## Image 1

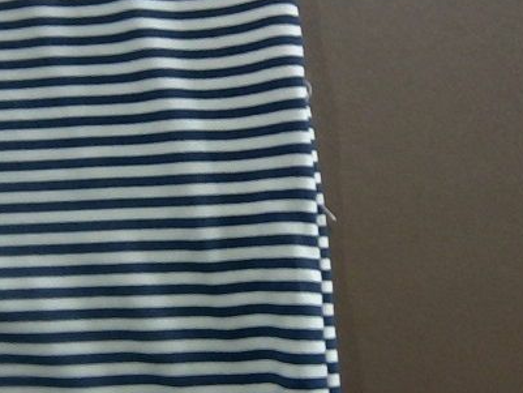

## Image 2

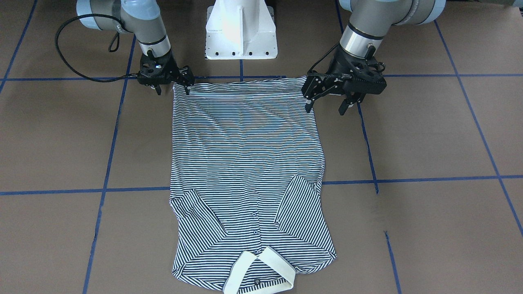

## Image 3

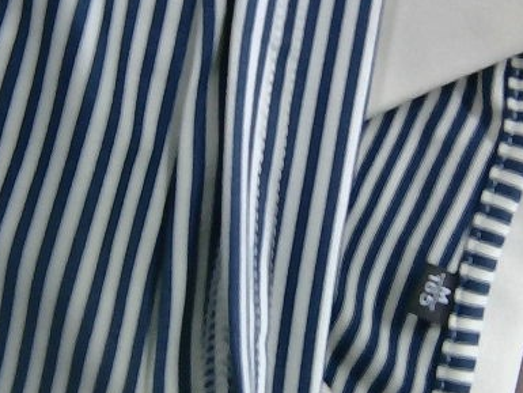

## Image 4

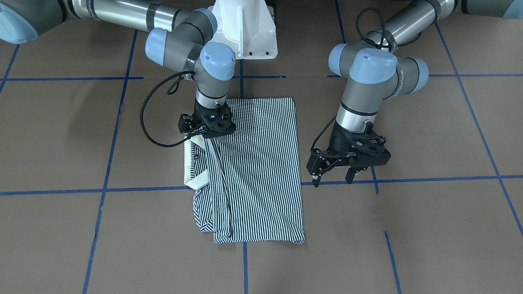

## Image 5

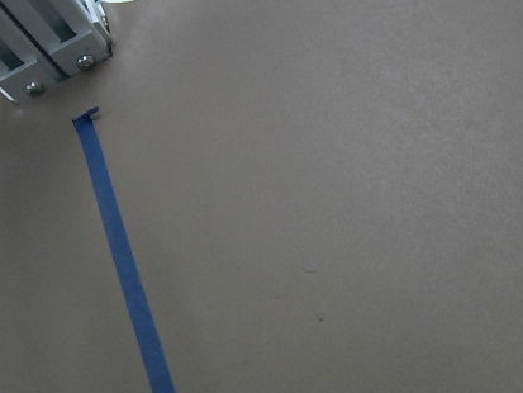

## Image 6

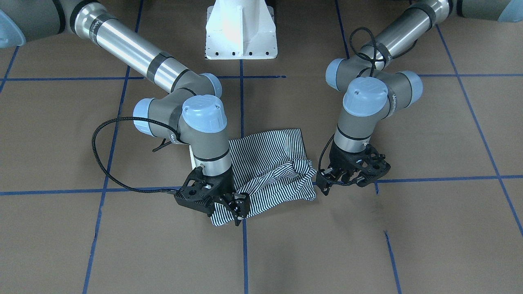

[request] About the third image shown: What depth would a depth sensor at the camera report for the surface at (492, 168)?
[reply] 0.166 meters.
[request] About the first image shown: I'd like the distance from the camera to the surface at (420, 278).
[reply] 0.174 meters.
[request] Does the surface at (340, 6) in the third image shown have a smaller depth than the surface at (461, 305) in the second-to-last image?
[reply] Yes.
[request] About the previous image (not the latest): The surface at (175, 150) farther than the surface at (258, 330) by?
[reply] 0.052 meters.
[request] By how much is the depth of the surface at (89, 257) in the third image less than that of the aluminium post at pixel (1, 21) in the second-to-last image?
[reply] 0.152 meters.
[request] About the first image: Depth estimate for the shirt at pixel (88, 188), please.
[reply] 0.180 meters.
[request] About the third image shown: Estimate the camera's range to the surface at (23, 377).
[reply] 0.138 meters.
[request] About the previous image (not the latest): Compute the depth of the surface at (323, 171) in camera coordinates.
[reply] 0.274 meters.
